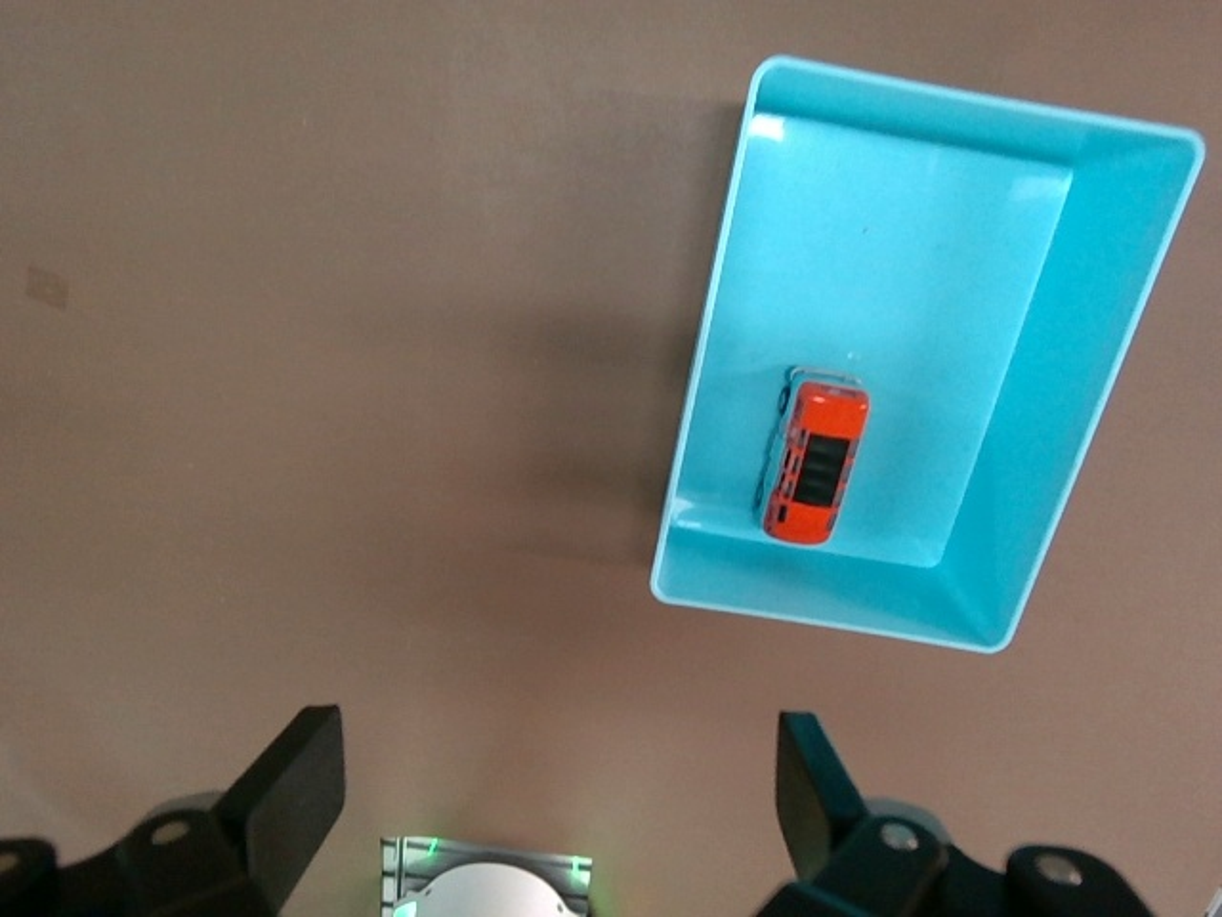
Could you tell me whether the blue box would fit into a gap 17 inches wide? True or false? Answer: True
